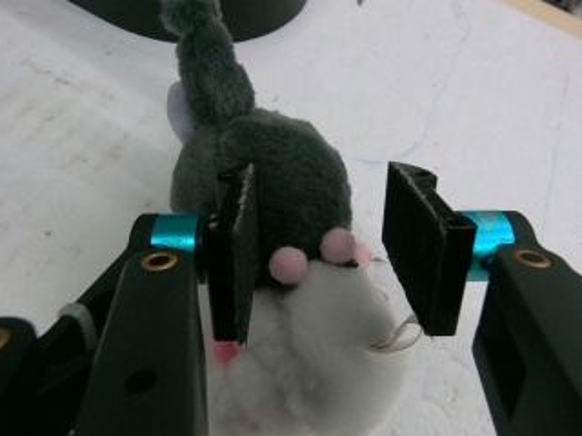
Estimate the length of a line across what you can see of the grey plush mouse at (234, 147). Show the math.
Physical size ≈ 4.3 cm
Endpoints: (171, 198), (278, 113)
Size in pixels = √((278 − 171)² + (198 − 113)²) = 137 px
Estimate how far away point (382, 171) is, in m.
0.192
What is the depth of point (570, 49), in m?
0.274
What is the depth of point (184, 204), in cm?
12.2
